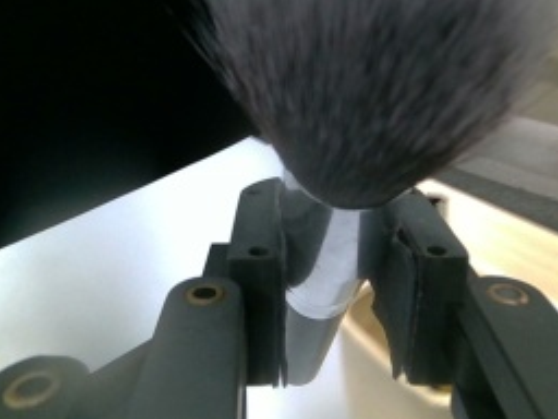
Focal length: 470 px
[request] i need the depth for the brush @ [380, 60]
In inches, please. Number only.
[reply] 2.2
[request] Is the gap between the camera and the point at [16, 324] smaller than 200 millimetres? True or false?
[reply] False
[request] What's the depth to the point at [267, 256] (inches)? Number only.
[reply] 3.0
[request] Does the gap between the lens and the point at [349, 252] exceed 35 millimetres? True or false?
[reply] True
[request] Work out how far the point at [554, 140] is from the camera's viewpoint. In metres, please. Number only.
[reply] 1.461
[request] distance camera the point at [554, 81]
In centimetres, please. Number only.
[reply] 133.8
